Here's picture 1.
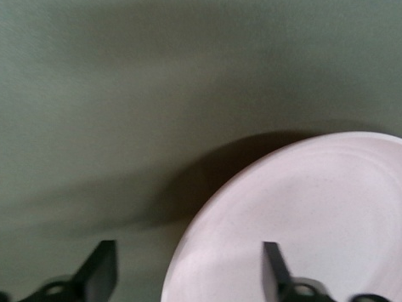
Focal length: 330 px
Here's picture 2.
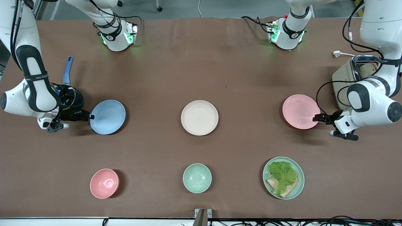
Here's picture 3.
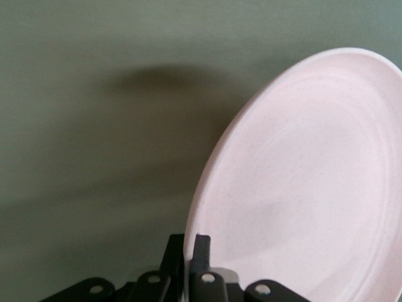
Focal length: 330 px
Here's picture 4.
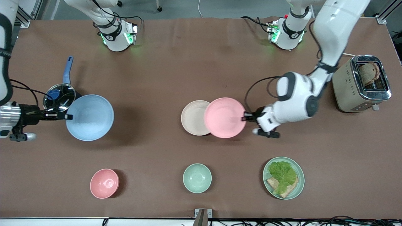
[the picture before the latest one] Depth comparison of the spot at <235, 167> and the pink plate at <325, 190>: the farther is the pink plate at <325, 190>.
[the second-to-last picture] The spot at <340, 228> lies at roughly 23.5 centimeters from the camera.
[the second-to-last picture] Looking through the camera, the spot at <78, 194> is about 22.4 centimeters away.
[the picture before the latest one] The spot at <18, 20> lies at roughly 18.2 centimeters from the camera.
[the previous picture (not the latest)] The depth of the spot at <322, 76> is 18.7 centimeters.
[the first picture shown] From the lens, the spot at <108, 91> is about 16.3 centimeters away.
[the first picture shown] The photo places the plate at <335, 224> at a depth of 21.2 centimeters.
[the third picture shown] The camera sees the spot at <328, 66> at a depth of 18.4 centimeters.
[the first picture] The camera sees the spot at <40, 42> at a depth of 14.9 centimeters.
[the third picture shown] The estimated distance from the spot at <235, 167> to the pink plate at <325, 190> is 7.5 centimeters.
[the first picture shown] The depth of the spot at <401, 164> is 19.6 centimeters.
